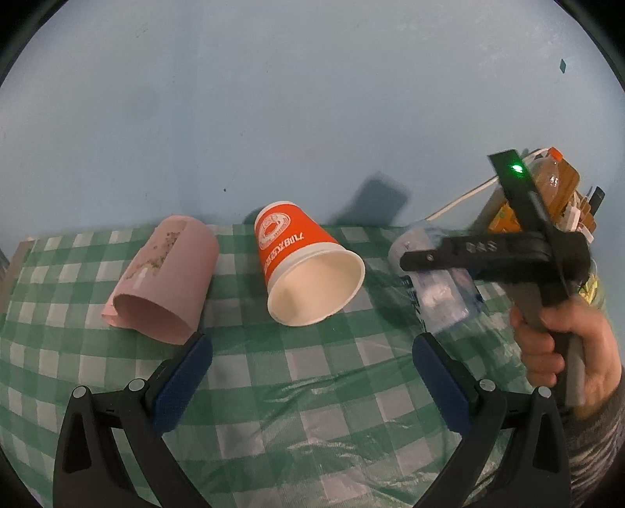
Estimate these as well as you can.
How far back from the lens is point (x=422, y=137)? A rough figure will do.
26cm.
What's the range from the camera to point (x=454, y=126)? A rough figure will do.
24cm.
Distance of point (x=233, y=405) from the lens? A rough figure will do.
16cm.
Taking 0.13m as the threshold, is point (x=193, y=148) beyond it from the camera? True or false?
True.
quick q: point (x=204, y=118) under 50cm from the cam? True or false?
True.
